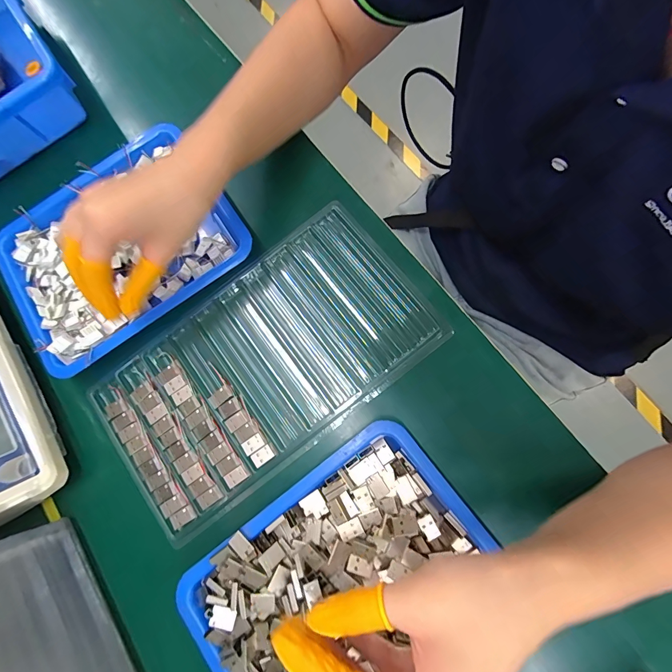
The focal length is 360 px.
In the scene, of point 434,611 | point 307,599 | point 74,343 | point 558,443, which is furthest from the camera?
point 74,343

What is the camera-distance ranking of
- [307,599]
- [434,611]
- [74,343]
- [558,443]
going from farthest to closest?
[74,343] → [558,443] → [307,599] → [434,611]

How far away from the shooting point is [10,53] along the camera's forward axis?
0.43 m

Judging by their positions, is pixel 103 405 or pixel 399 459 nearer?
pixel 399 459

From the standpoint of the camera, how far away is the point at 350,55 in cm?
33.5

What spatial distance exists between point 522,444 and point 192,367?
28.7 centimetres

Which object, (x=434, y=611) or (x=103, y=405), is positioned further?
(x=103, y=405)

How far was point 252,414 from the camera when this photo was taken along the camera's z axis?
0.31 m

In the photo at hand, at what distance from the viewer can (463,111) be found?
12.35 inches

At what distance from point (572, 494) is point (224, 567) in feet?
0.88

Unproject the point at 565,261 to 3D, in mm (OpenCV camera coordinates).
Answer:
(191, -62, 304)

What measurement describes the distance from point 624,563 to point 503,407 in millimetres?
128

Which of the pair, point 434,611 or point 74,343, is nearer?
point 434,611

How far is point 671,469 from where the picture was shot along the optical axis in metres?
0.25

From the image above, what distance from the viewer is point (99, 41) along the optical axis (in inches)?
16.35

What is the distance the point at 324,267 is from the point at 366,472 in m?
0.18

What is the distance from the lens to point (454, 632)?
0.530 feet

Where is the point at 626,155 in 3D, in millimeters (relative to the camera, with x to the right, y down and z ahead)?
(162, -101, 205)

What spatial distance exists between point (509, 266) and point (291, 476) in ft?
1.01

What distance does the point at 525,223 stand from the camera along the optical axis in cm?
31.7

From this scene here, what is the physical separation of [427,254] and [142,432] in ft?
1.34

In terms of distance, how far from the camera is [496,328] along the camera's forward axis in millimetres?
462

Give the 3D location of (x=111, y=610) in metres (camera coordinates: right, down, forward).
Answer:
(-0.184, 0.225, 0.289)
